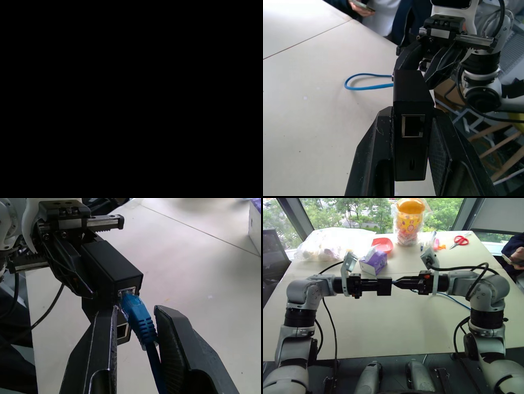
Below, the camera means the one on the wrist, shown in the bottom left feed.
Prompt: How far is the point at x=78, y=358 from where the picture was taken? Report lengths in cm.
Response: 6.4

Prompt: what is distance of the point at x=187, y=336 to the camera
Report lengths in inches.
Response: 2.8

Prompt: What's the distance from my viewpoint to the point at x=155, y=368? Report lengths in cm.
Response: 8.5

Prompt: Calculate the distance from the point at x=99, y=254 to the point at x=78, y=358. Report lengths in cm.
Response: 7.6

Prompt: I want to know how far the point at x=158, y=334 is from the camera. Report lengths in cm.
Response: 8.9

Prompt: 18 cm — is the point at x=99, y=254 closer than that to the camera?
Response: Yep

